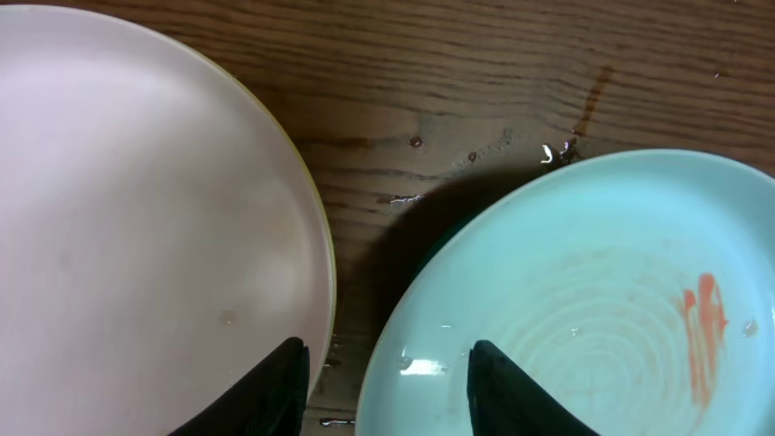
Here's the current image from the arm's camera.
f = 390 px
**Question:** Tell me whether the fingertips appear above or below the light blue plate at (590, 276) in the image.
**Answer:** In the image, the fingertips are below the light blue plate at (590, 276).

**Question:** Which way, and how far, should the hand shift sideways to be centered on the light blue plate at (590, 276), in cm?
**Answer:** That's 8.2 cm right.

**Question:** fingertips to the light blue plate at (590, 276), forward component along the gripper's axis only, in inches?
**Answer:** 2.4 in in the pointing direction.

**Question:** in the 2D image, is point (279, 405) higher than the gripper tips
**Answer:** No.

